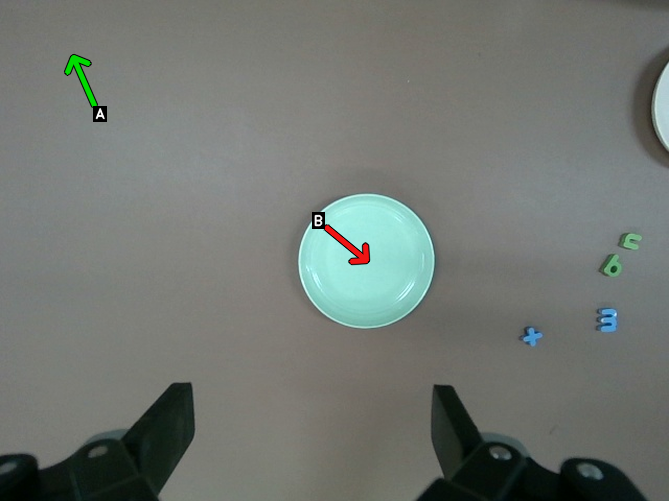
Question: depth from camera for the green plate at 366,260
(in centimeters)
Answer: approximately 61.8cm

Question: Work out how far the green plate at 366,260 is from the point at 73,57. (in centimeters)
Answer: approximately 52.0cm

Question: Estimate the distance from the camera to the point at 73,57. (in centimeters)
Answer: approximately 58.1cm

